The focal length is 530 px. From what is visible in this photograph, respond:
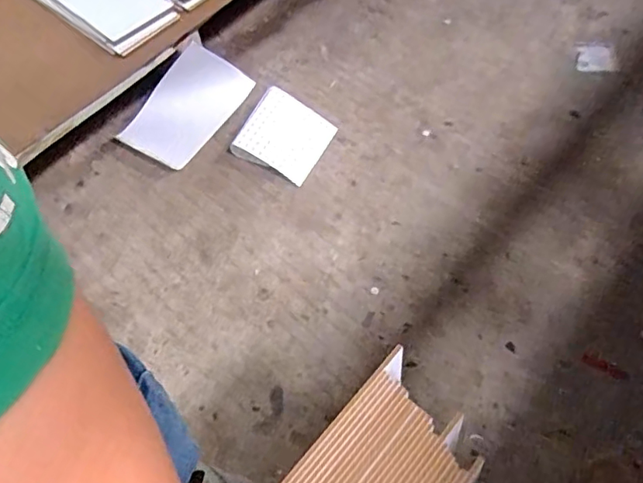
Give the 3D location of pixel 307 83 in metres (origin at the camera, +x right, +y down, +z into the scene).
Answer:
(-0.024, -0.267, 0.902)

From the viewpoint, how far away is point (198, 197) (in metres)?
0.783

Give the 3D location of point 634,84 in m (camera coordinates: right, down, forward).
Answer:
(0.483, -0.242, 0.834)

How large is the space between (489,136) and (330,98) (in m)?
0.261

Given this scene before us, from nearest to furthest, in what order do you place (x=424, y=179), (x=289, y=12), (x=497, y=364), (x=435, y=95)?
(x=497, y=364) < (x=424, y=179) < (x=435, y=95) < (x=289, y=12)

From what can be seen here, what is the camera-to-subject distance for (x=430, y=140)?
0.840m

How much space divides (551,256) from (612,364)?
0.511 ft

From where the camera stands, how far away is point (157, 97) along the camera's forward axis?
0.916m

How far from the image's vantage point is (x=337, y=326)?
26.79 inches

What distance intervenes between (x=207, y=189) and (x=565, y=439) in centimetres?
57.1

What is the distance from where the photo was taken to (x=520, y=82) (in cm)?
90.6

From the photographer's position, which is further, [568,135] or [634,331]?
[568,135]

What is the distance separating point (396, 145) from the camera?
0.828 meters

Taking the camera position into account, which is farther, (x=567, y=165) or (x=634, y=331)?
(x=567, y=165)

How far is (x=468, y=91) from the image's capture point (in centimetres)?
90.2

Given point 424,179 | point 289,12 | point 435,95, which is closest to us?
point 424,179

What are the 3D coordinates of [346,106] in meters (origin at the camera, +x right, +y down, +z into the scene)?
(0.040, -0.221, 0.876)

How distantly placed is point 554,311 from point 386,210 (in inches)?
10.14

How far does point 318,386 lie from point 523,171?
443 millimetres

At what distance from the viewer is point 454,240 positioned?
74.3 cm

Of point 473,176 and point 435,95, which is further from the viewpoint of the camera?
point 435,95

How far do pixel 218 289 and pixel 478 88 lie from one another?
1.820ft

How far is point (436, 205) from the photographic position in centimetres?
77.0
